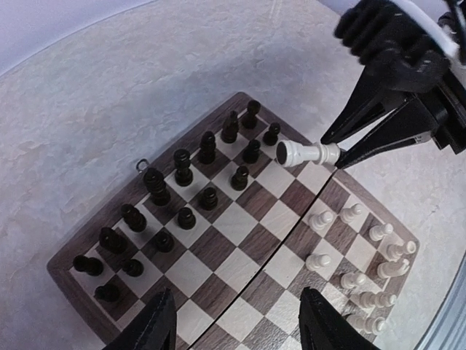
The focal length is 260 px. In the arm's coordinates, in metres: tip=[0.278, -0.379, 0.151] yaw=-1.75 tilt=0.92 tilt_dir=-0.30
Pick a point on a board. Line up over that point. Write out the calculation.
Board: pixel (215, 258)
Where the gripper would land: (216, 298)
Error right in the image ≈ 0.000 m
Error up in the image ≈ 0.036 m
Image right, in the arm's axes = (cos(yaw), sin(yaw)) = (cos(-1.75), sin(-1.75)) = (-0.178, -0.984)
Image up, in the arm's axes = (-sin(yaw), cos(yaw)) = (0.984, -0.178)
Move = error right × image right + error up × image up = 0.000 × (-0.178, -0.984) + 0.036 × (0.984, -0.178) = (0.035, -0.006) m
New position = tip + move = (0.278, -0.379) + (0.035, -0.006) = (0.313, -0.385) m
Distance to move = √(0.035² + (-0.006)²) = 0.036 m
Lined up before the move (within 0.02 m)? 0.036 ≥ 0.02, so no
